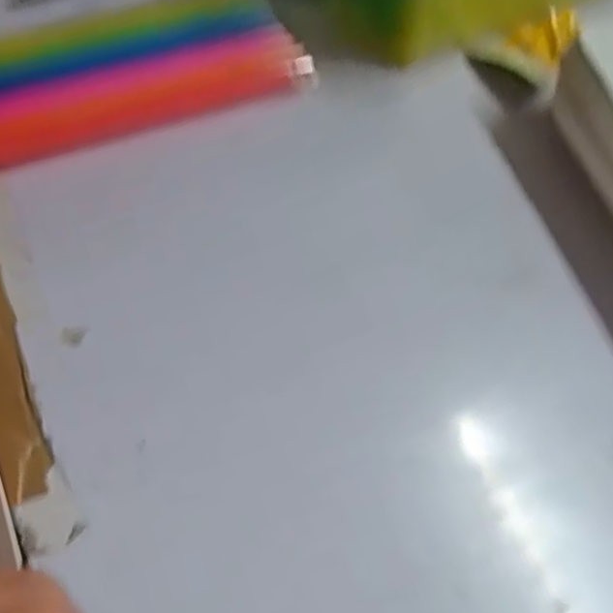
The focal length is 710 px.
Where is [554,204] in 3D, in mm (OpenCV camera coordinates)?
(177, -71, 554)

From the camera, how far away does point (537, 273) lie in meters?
0.530

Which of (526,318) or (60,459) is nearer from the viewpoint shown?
(60,459)

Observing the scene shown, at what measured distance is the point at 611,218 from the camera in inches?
20.98

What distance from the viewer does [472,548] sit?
408 millimetres

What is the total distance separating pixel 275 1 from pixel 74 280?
1.098 feet

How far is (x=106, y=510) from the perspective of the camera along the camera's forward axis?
0.384 meters

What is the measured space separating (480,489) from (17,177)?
370 millimetres

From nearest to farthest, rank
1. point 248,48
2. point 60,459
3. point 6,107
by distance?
point 60,459 < point 6,107 < point 248,48

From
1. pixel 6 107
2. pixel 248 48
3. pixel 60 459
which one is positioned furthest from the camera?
pixel 248 48

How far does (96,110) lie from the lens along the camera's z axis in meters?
0.516

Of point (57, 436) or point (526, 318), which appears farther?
point (526, 318)

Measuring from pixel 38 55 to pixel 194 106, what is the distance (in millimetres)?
118

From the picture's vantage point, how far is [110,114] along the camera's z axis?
0.522 m

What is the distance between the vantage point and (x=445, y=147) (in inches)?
22.05

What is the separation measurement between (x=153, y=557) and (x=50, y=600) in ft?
0.522

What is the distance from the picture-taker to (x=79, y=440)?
402 millimetres

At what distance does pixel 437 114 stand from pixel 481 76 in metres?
0.067

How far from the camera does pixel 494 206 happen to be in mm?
550

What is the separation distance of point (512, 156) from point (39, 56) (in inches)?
14.11

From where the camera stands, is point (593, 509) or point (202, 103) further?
point (202, 103)

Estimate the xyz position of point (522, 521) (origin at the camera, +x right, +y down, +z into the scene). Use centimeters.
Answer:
(12.5, 12.7, 42.4)

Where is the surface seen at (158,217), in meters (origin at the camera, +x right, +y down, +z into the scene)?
(-0.099, -0.058, 0.475)
